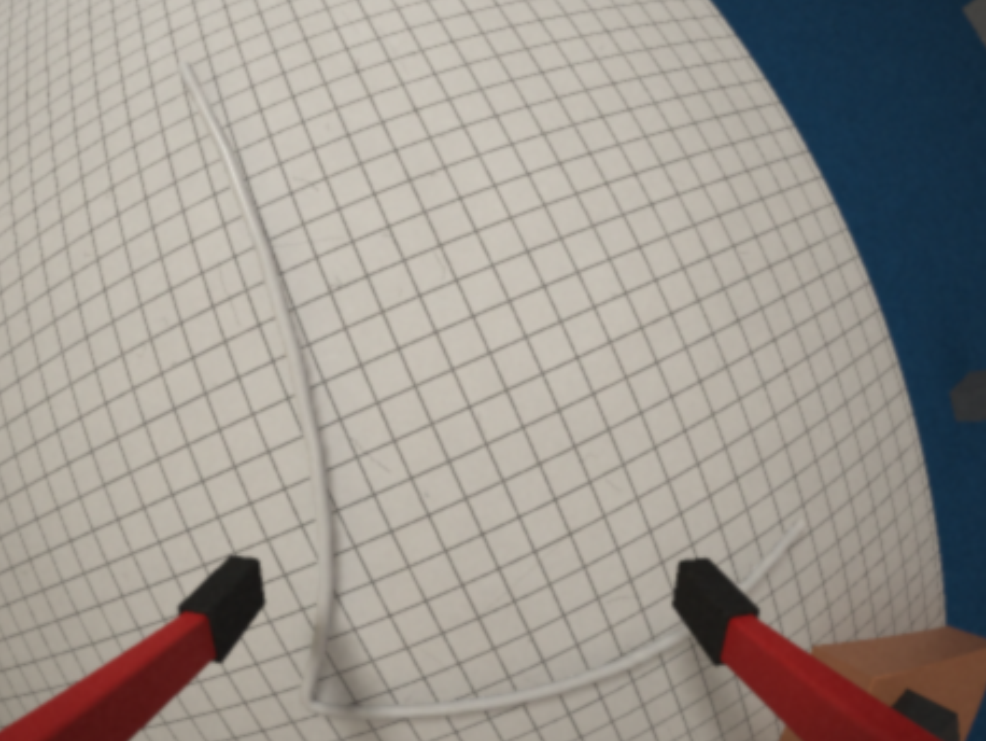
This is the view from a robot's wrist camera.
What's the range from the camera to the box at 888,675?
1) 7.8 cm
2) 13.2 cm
2
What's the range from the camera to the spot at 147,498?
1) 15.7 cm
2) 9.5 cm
1
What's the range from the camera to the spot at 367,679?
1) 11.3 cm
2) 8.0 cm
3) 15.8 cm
3
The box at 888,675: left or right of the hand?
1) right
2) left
1
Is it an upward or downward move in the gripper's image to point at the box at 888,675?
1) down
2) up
1
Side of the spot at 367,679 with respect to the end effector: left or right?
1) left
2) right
1
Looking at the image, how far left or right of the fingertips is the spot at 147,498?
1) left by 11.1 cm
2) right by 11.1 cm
1
